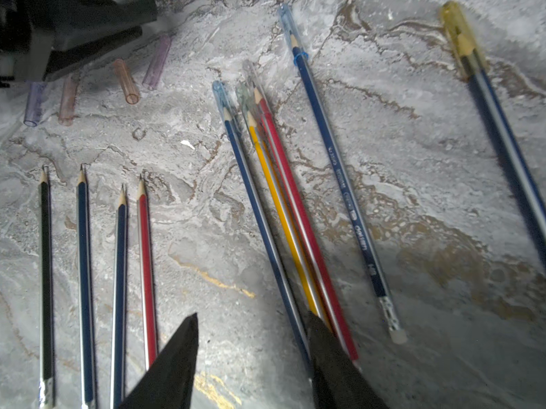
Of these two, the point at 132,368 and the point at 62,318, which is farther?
the point at 62,318

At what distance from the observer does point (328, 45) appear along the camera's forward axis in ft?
0.53

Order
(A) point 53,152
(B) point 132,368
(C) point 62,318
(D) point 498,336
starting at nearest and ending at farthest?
(D) point 498,336 < (B) point 132,368 < (C) point 62,318 < (A) point 53,152

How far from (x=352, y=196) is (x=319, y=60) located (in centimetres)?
9.4

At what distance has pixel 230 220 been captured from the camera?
15.1 cm

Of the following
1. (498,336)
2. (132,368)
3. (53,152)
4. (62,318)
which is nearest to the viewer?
(498,336)

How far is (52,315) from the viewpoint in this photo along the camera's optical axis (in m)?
0.17

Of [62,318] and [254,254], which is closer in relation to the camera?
[254,254]

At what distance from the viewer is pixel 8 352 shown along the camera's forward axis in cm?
17.0

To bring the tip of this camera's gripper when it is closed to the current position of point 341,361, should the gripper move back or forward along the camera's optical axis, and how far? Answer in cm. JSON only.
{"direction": "back", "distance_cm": 2.3}

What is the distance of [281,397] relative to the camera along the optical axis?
0.409 ft

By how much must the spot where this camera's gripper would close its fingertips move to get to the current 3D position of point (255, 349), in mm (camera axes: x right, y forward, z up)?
(-3, 36, -28)

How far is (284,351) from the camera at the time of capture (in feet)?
0.42

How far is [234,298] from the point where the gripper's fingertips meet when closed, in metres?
0.05

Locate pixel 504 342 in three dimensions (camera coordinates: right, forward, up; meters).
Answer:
(0.101, 0.111, -0.056)

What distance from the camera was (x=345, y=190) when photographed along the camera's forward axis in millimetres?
132

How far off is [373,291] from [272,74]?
0.15 meters

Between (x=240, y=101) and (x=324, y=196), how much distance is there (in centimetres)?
9.0

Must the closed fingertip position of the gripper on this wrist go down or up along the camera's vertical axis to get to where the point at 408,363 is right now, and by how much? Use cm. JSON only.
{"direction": "down", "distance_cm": 2.2}

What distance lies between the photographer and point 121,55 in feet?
0.69

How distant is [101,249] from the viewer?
6.68 inches

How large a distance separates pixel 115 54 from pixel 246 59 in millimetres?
147

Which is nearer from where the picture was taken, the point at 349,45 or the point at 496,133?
the point at 496,133

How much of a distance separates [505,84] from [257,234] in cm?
15.5

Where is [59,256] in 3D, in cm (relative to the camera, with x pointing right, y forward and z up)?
(-18.0, 17.8, -4.1)

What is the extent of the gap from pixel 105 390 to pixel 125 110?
20.2 cm

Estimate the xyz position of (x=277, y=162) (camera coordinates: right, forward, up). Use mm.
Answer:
(2, 144, 25)
